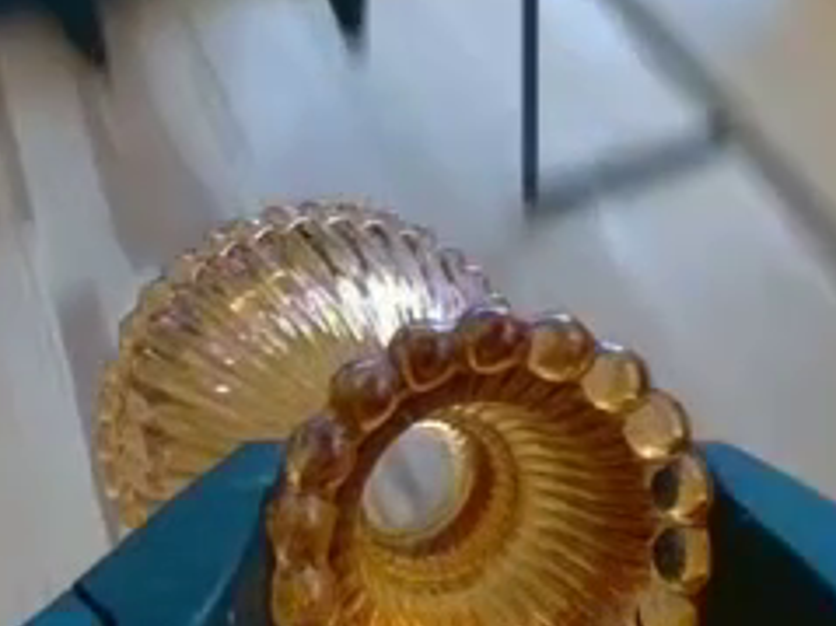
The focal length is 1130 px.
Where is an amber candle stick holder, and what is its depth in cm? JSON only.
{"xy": [484, 610], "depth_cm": 10.8}
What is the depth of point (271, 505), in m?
0.090
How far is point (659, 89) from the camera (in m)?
0.535
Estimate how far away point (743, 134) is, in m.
0.302
